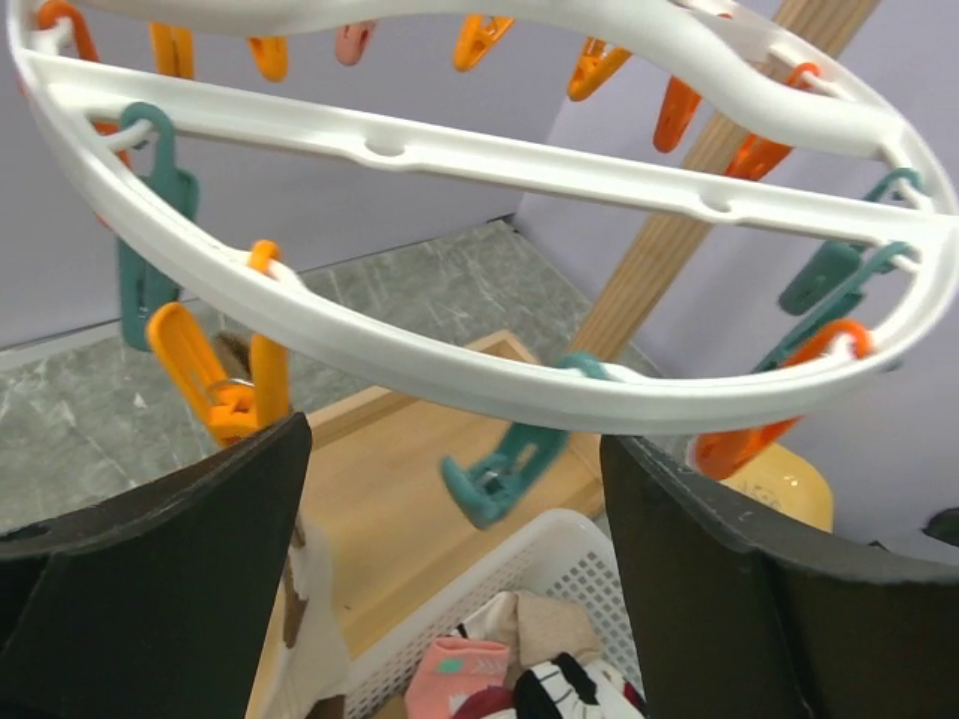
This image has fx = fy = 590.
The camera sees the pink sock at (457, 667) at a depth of 46 cm.
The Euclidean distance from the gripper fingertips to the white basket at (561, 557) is 42 cm.
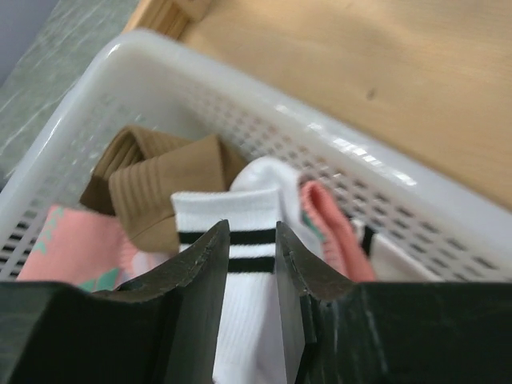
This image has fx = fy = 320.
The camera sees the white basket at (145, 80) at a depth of 22 cm.
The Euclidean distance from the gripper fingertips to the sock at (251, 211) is 4 cm.
